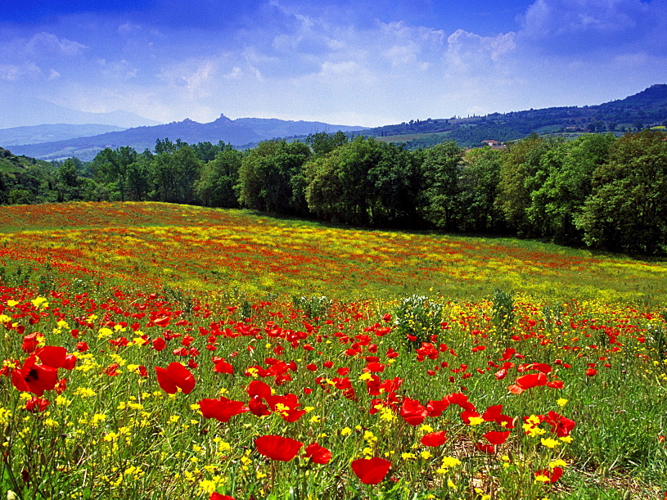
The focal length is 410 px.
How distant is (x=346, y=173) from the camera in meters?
52.1

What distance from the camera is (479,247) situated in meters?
35.4

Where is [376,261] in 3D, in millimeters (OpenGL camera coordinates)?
(2945, -768, -27463)

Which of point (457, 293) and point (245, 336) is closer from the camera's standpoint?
point (245, 336)

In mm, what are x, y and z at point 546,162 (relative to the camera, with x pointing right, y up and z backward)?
(21209, 8725, -40054)

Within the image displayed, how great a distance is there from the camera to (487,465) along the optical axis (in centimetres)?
294

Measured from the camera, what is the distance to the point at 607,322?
995cm

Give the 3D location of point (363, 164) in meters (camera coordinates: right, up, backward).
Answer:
(3.92, 11.02, -52.22)

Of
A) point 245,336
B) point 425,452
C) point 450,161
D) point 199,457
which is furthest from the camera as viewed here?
point 450,161

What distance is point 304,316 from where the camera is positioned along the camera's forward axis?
799 cm

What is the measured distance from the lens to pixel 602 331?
281 inches

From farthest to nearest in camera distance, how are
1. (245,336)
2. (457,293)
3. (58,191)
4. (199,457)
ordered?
(58,191), (457,293), (245,336), (199,457)

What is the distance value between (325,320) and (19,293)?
5.66m

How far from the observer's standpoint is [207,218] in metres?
49.3

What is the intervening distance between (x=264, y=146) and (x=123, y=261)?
156 feet

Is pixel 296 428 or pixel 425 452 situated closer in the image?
pixel 425 452

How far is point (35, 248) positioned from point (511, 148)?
45.2 m

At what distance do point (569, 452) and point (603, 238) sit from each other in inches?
1481

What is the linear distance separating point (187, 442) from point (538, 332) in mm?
6589

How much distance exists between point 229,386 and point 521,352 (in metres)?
4.58

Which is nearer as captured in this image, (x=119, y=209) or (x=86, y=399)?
(x=86, y=399)

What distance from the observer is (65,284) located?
1164 centimetres

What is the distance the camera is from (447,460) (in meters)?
1.80
